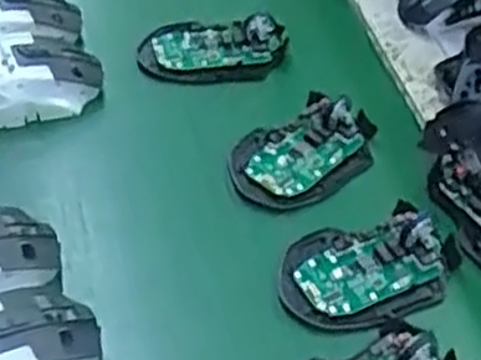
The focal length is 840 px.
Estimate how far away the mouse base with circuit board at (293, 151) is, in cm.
57.8
